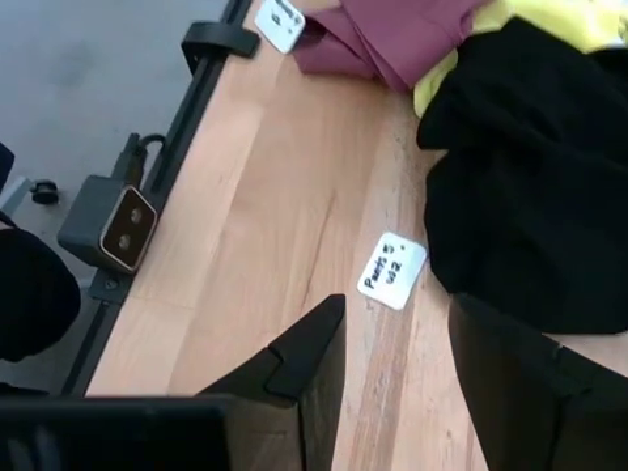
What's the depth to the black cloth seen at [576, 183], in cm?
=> 22.8 centimetres
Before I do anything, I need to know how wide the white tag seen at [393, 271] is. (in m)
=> 0.034 metres
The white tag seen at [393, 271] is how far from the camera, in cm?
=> 29.4 centimetres
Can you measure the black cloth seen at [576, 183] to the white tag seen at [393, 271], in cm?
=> 12.6 centimetres
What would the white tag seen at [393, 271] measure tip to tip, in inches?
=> 1.9 inches
